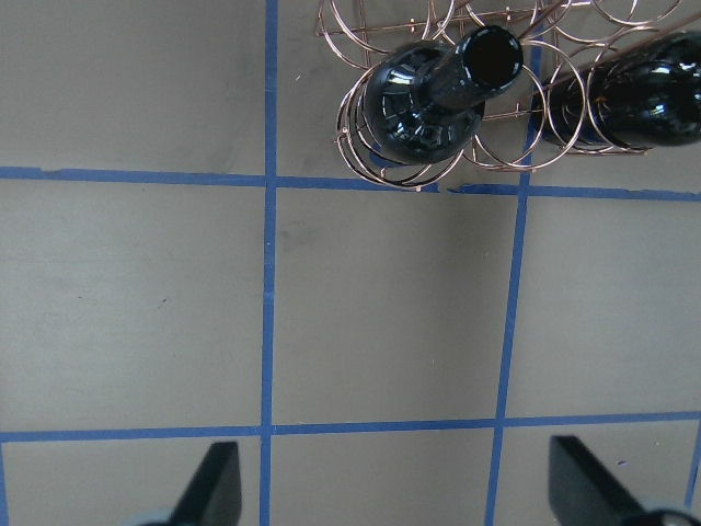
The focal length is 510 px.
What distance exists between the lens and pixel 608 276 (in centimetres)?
51.1

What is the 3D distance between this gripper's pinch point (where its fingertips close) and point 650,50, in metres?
0.302

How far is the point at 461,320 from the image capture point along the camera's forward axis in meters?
0.499

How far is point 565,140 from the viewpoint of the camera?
0.417m

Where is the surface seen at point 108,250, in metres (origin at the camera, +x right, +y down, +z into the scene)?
(-0.217, -0.008, 0.442)

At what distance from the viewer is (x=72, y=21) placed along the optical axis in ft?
1.328

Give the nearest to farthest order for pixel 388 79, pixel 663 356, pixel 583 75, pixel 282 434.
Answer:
pixel 388 79 < pixel 583 75 < pixel 282 434 < pixel 663 356

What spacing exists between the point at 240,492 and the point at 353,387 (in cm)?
35.7

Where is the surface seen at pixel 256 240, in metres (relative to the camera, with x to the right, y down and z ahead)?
(-0.090, -0.017, 0.457)

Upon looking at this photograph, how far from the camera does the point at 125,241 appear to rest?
1.452ft

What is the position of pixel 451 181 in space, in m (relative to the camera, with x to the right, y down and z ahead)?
(0.088, -0.073, 0.470)

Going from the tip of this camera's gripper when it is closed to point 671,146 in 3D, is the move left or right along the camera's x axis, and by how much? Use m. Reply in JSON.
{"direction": "right", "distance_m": 0.195}

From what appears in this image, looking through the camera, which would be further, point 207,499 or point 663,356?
point 663,356

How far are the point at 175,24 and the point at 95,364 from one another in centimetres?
30.5

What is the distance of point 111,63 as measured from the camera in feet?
1.359

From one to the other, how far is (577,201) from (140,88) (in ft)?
1.345

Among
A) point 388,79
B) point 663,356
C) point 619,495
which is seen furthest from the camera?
point 663,356

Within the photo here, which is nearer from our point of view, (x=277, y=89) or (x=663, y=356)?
(x=277, y=89)

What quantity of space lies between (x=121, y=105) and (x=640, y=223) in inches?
19.51

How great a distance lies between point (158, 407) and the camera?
1.558 feet

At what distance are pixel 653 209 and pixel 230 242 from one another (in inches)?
16.29

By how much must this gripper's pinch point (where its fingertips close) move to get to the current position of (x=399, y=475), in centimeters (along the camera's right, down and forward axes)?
(3.3, 16.2, 36.3)

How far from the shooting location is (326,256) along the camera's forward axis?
46.9cm

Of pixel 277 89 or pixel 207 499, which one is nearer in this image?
pixel 207 499

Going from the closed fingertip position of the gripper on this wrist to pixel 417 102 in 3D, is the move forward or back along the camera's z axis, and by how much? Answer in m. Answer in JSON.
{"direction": "forward", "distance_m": 0.114}

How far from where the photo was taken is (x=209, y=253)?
1.490ft

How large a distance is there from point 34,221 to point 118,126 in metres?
0.109
